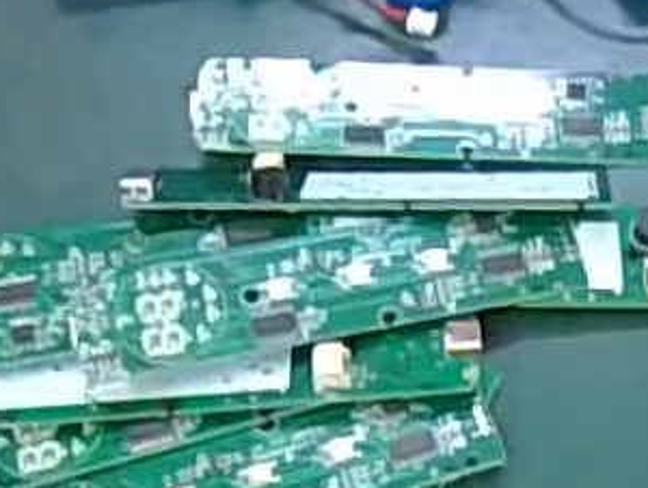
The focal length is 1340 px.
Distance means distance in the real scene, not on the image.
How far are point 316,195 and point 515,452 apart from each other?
0.077 meters

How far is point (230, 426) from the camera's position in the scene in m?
0.303

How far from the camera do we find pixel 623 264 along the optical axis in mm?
310

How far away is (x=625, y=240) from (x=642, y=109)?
0.139 feet

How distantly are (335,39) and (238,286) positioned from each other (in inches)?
3.31

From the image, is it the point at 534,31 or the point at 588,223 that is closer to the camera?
the point at 588,223

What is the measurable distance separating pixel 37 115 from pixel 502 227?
0.410ft

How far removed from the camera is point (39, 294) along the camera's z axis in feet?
1.031

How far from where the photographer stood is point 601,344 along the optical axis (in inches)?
11.96

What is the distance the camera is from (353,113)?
33.8 cm

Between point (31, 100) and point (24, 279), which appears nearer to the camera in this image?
point (24, 279)

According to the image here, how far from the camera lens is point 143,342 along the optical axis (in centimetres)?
30.0

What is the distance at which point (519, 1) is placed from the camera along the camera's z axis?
0.361 metres

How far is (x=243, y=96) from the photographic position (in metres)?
0.341

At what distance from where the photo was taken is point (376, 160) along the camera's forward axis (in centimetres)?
33.1

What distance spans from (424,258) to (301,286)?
29 mm

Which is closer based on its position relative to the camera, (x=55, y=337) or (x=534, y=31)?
(x=55, y=337)

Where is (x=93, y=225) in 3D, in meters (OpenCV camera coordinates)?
(-0.055, -0.004, 0.330)

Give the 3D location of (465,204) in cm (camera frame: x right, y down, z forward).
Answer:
(3.4, -0.9, 31.7)

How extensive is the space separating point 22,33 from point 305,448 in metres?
0.145

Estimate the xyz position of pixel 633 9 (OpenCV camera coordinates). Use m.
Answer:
(0.084, -0.063, 0.357)
